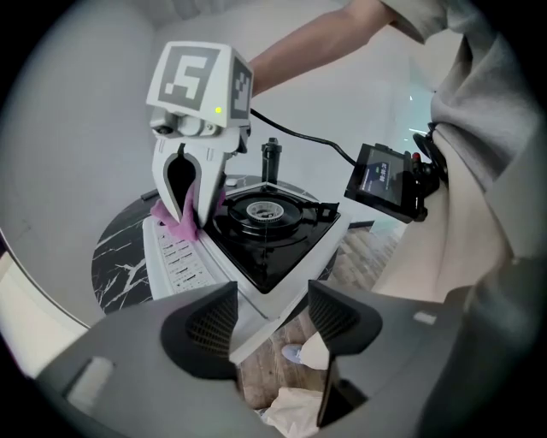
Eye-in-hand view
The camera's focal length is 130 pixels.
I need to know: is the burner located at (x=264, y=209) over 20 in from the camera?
no
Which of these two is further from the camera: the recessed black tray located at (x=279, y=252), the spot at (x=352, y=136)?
the spot at (x=352, y=136)
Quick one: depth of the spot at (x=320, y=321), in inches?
2.8 in
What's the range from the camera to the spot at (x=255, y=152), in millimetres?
898 mm
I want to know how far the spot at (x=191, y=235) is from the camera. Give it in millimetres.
145 mm
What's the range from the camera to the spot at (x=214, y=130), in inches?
4.0 in
